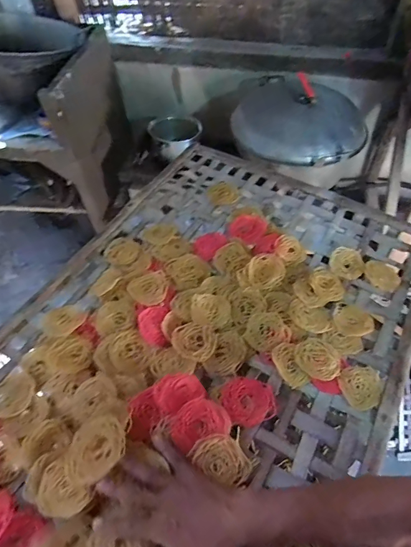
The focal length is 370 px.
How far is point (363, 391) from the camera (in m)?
0.552
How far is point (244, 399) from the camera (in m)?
0.551
